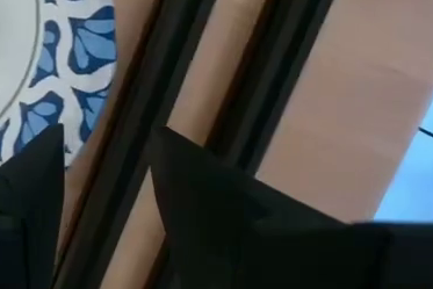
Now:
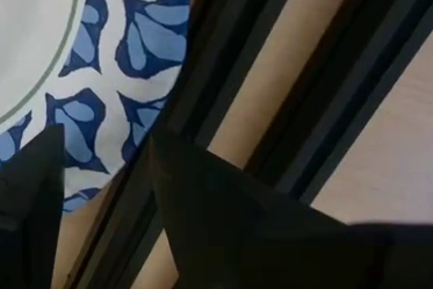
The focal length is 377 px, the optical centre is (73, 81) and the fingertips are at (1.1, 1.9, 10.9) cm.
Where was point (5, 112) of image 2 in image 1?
out of view
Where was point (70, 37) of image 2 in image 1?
[35, 58]
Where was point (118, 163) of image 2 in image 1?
[78, 144]
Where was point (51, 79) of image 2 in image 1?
[23, 91]
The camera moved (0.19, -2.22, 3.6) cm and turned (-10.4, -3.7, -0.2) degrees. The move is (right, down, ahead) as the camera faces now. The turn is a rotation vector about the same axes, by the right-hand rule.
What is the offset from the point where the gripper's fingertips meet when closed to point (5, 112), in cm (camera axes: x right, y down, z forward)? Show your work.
Same point in image 1: out of view, so can't triangulate
Depth by eye ≈ 13.2 cm
Right of the camera = (x - centre x) × depth / focal length = (5 - 73) × 13.2 / 377 = -2.4 cm
Down from the camera = (y - centre y) × depth / focal length = (112 - 81) × 13.2 / 377 = 1.1 cm
From the fingertips = (right, down, depth) - fingertips = (-2.4, 1.1, 13.2) - (1.1, 1.9, 10.9) = (-3.5, -0.8, 2.3) cm
Between the fingers? no
